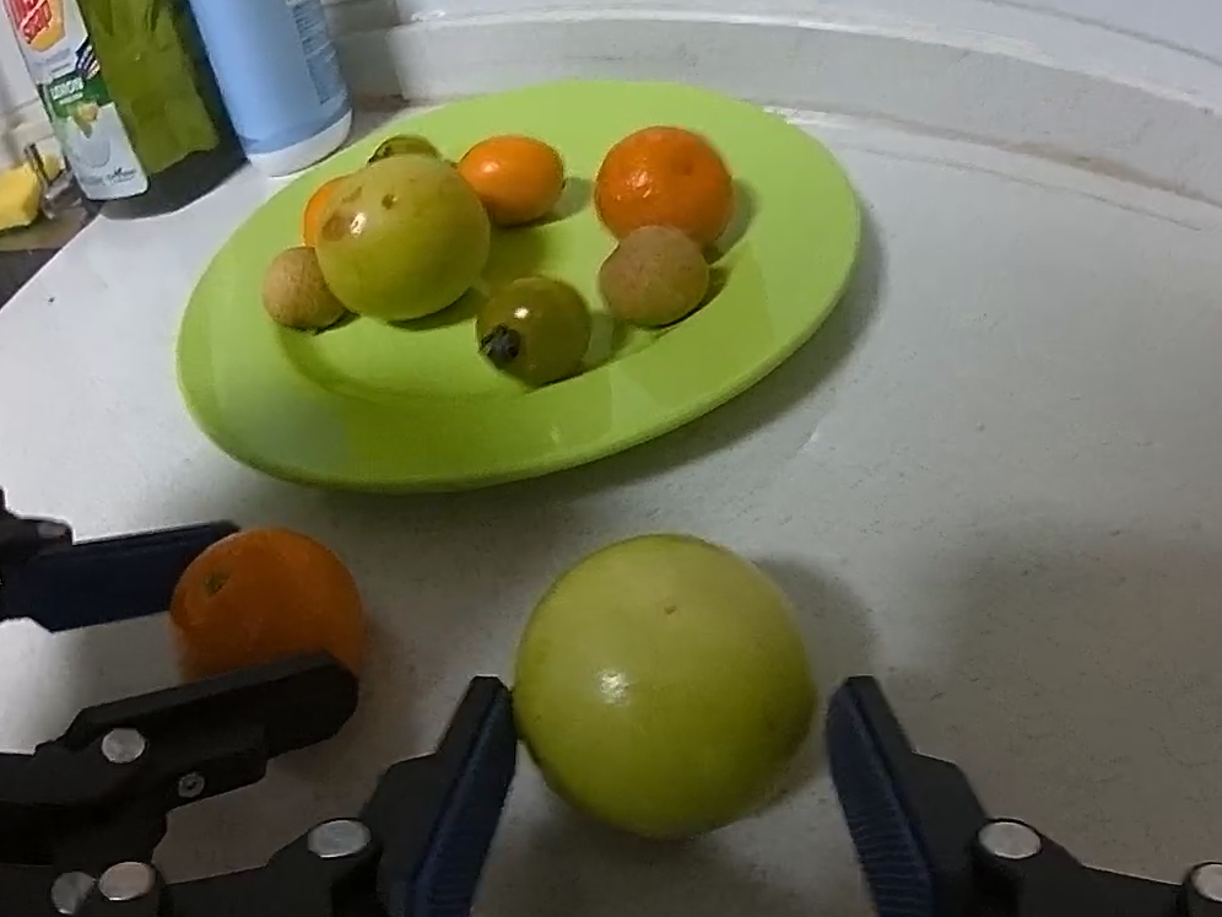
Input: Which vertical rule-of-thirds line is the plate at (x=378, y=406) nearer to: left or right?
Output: left
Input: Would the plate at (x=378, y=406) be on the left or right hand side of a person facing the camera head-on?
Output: right
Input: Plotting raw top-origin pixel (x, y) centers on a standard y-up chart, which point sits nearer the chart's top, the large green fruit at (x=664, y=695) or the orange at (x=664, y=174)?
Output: the large green fruit
